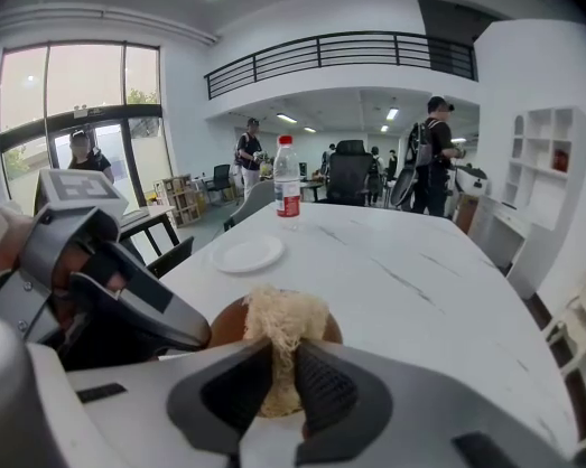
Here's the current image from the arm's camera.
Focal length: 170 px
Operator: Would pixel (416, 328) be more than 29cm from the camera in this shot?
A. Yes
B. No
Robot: B
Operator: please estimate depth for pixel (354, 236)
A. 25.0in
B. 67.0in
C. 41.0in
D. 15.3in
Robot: D
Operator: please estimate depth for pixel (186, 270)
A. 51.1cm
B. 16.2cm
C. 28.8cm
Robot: C
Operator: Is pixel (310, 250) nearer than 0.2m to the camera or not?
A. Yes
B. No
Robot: B
